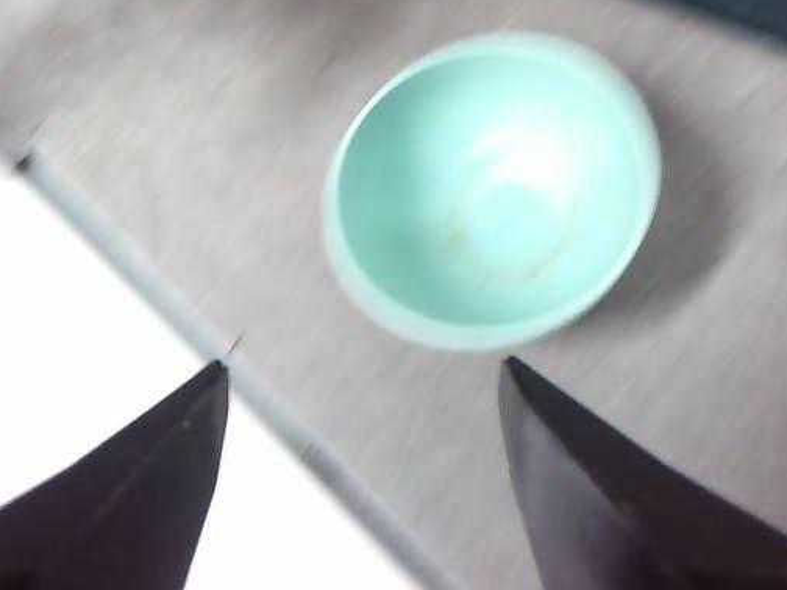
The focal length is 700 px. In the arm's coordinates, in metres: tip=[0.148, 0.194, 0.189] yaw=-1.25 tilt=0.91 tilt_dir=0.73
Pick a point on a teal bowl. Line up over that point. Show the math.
Teal bowl: at (492, 188)
Where the gripper would land: (566, 471)
Offset right in the picture: about -0.017 m
Offset up in the picture: about 0.117 m
Picture right, in the arm's axes = (cos(yaw), sin(yaw)) = (cos(-1.25), sin(-1.25)) = (0.315, -0.949)
Picture up, in the arm's axes = (-sin(yaw), cos(yaw)) = (0.949, 0.315)
Move = offset right * picture right + offset up * picture up = -0.017 * (0.315, -0.949) + 0.117 * (0.949, 0.315) = (0.106, 0.053) m
Goal = tip + move = (0.148, 0.194) + (0.106, 0.053) = (0.254, 0.247) m
Length of the move = sqrt(0.106^2 + 0.053^2) = 0.119 m
Lined up to begin with (within 0.02 m)? 0.119 >= 0.02, so no
